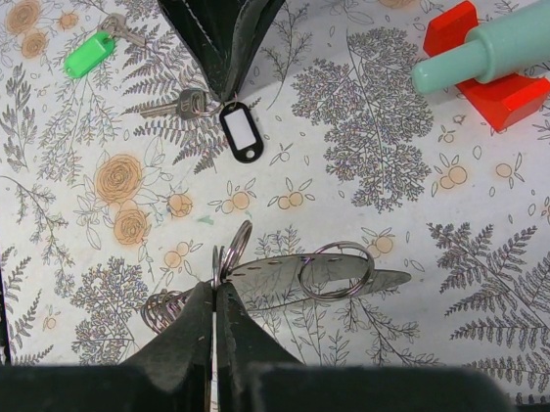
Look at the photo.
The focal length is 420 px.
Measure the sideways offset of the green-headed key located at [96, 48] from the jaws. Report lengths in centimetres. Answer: I'd say 10.1 centimetres left.
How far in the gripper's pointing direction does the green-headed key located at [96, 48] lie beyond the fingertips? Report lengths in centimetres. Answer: 26.7 centimetres from the fingertips.
